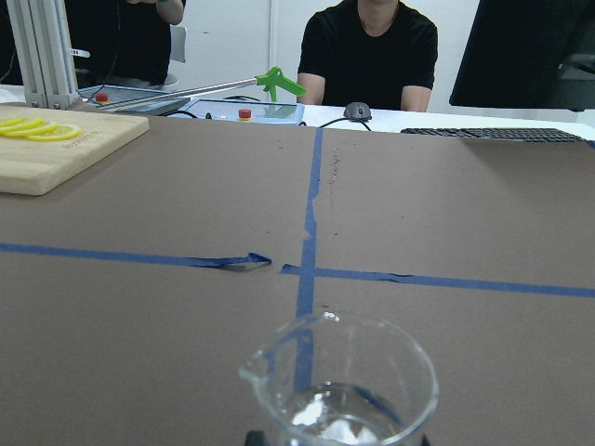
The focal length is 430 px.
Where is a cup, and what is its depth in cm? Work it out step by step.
Pixel: (337, 380)
Edge pixels: (246, 379), (436, 379)
Span in the image = 436 − 246 = 190 px
Actual span ≈ 9.0 cm
Distance from the camera = focal length × actual span / span in the image = 430 × 9.0 / 190 = 20.4 cm
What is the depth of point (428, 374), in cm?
20.7
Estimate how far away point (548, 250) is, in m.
0.345
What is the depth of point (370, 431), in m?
0.184
